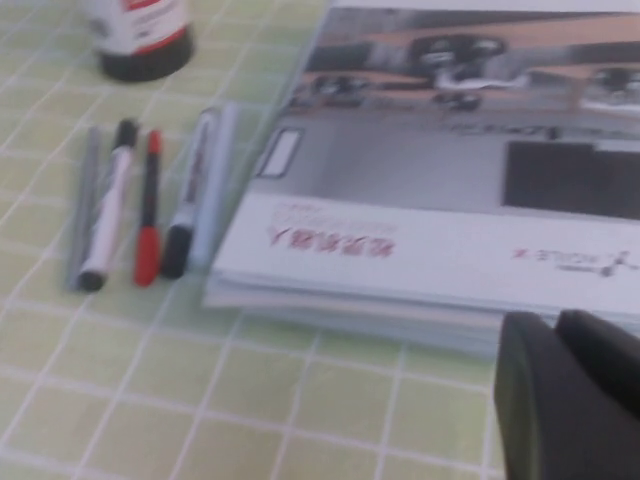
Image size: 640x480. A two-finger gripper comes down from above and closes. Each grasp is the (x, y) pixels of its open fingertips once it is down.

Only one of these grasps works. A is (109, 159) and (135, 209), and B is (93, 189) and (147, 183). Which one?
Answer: B

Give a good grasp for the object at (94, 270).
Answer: [[95, 198], [137, 198]]

